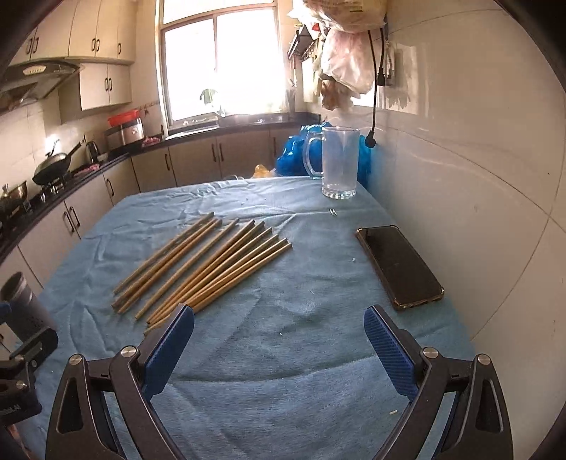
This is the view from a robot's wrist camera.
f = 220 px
[request] Verify: the spot at column 327, row 389 has smaller depth from the camera than the spot at column 170, row 349.
[reply] No
[request] At what distance from the camera does the spot at column 262, row 72 appear, in mm?
[reply] 1499
[request] quick q: the spot at column 292, row 333 under 370 millimeters from the cam?
[reply] Yes
[request] Say the depth of the spot at column 201, row 410. (Unit: mm)
[reply] 137
[request] The spot at column 246, row 59 is how far from the camera, in mm?
[reply] 1412
[request] distance from the spot at column 201, row 410 to the spot at column 262, row 72, in mm?
[reply] 2166
